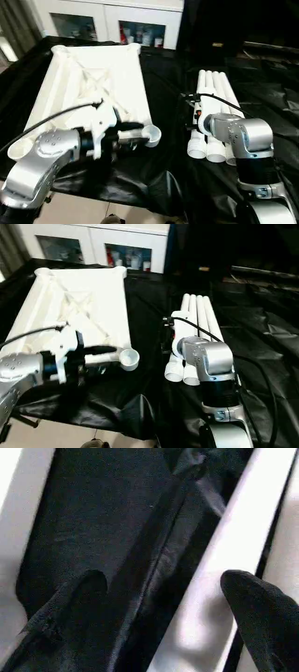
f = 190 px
Between the leg at (219, 565) and the spot at (198, 539), what's closest to the camera?
the leg at (219, 565)
How far is the spot at (218, 538) from me, looking through this camera? [centimetres]
11.9 cm
How far is the spot at (265, 601) from me, looking through this camera? [centimetres]
6.8 cm
Please estimate how far the spot at (218, 538) lies from the leg at (219, 565). [centimetres]
1.9 cm
farther from camera: the spot at (28, 599) or the spot at (286, 598)?
the spot at (28, 599)
Which has more distance from the camera: the spot at (258, 589) or the spot at (263, 515)?
the spot at (263, 515)
